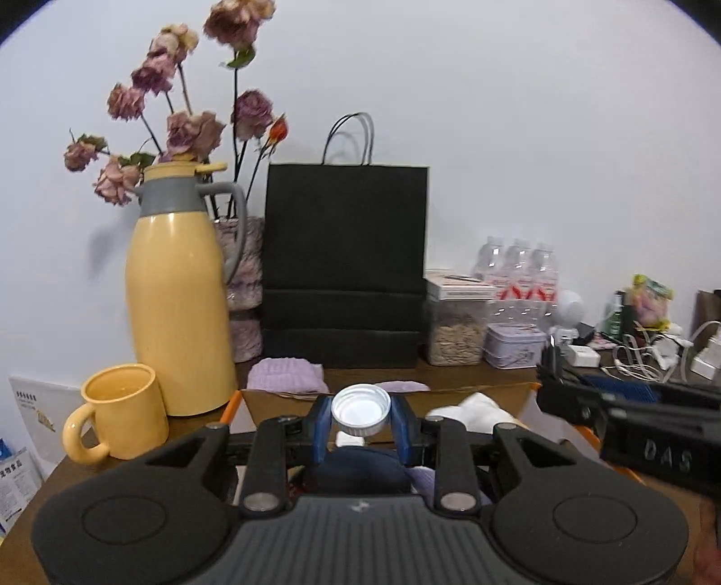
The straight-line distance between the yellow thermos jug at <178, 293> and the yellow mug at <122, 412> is 14.9 cm.
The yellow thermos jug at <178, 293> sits 34.2 cm from the camera.
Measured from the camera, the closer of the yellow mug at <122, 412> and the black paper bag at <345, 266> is the yellow mug.
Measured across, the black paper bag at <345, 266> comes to 25.4 cm.
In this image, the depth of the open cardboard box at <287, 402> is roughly 32.6 cm.
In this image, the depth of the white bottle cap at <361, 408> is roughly 14.2 cm.
